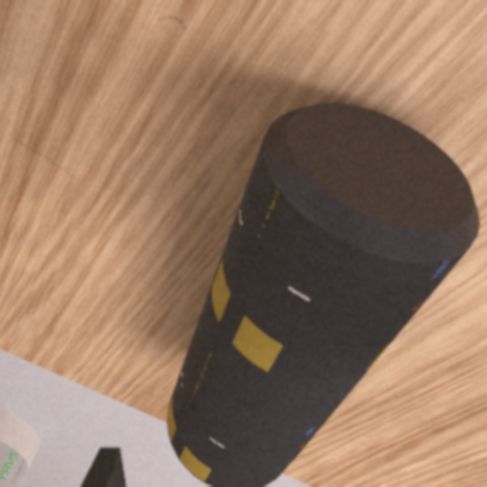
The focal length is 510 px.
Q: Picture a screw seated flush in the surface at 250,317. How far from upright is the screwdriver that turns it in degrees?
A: 37
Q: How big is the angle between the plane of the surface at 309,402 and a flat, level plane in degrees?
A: 17
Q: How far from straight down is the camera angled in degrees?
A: 43
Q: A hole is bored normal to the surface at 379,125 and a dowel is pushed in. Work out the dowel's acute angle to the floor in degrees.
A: 0
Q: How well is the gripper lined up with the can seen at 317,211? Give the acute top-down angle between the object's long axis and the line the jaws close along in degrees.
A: 72
